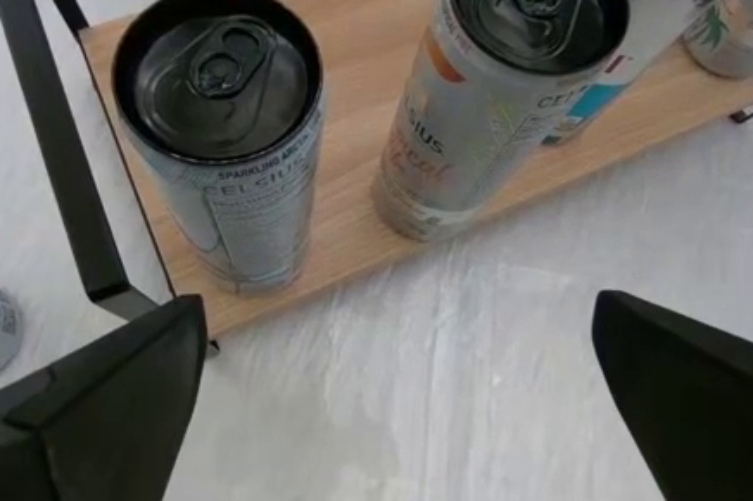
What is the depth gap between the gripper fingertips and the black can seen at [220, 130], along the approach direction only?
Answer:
1.9 inches more.
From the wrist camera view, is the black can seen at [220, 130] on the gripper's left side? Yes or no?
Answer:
yes
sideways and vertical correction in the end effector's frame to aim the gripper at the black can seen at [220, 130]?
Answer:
Go 1.7 inches to the left and 1.2 inches up.
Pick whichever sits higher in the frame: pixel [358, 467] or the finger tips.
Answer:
The finger tips are higher in the frame.
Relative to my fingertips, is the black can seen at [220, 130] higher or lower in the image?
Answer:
The black can seen at [220, 130] is higher in the image.
